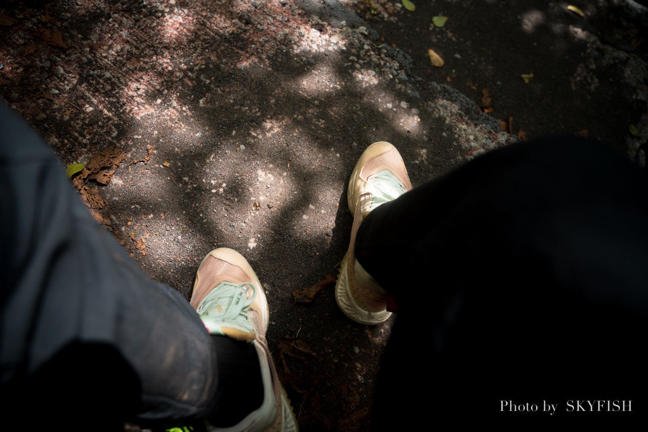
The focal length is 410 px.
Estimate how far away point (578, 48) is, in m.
0.815
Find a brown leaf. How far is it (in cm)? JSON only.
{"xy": [312, 290], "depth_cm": 57.0}
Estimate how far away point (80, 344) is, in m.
0.266
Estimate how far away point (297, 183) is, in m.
0.617
